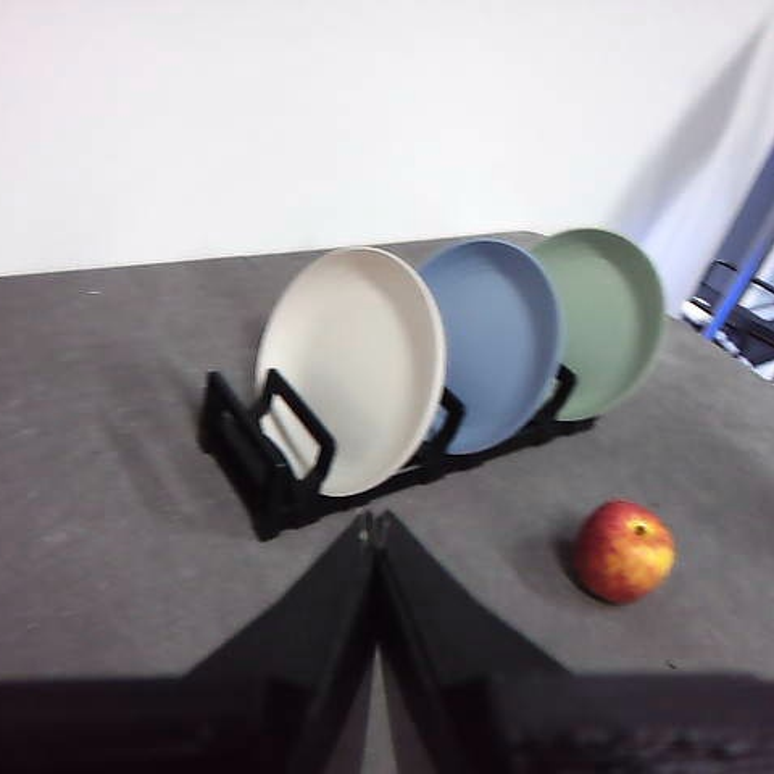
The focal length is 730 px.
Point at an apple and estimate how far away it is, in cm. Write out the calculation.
Pixel: (626, 547)
Edge pixels: (596, 593), (650, 511)
Size in pixels = √((650 − 596)² + (593 − 511)²) = 98 px
Physical size ≈ 7.9 cm
Distance = focal length × physical size / size in pixels = 730 × 7.9 / 98 = 58.8 cm
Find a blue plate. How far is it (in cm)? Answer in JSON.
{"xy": [494, 294], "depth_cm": 67.4}
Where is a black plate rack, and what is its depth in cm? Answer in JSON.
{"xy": [282, 500], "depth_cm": 55.9}
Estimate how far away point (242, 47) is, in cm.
74.8
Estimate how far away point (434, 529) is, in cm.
61.0
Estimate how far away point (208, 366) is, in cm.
71.4
